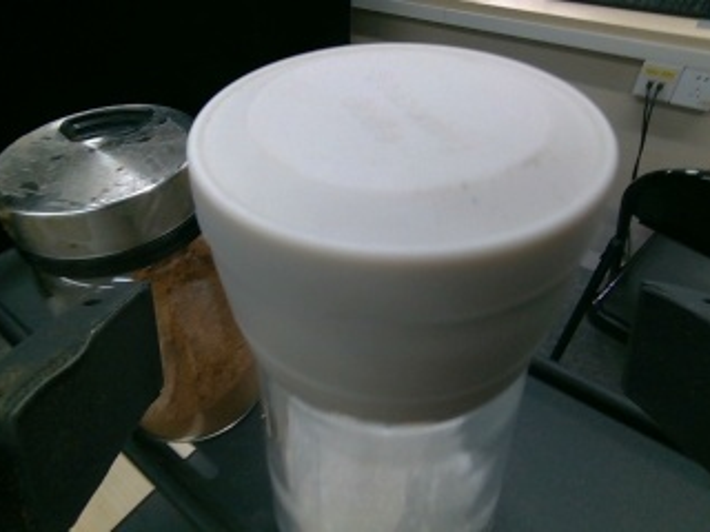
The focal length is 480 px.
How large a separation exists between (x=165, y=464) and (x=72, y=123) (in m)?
0.119

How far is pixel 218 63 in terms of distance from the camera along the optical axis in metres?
1.230

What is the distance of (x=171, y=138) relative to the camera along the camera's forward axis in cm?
13.6

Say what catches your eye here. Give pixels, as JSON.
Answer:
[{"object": "white-lidded jar", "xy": [400, 275]}]

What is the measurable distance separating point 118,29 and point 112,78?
101mm

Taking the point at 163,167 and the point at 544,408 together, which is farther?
the point at 544,408

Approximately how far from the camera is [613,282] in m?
1.056

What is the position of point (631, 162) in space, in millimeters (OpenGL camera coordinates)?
(840, 314, -1474)

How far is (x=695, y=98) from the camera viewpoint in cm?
127.2

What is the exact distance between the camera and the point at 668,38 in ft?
4.123

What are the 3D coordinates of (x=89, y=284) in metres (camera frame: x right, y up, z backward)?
(-0.070, -0.005, -0.124)

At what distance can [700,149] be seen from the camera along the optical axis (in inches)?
53.26

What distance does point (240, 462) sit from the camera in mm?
177

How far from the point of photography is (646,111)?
1356 millimetres

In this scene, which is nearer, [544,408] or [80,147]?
[80,147]

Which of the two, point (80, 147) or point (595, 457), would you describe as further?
point (595, 457)

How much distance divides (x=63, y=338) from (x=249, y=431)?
0.130m

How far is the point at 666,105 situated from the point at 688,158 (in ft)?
0.567
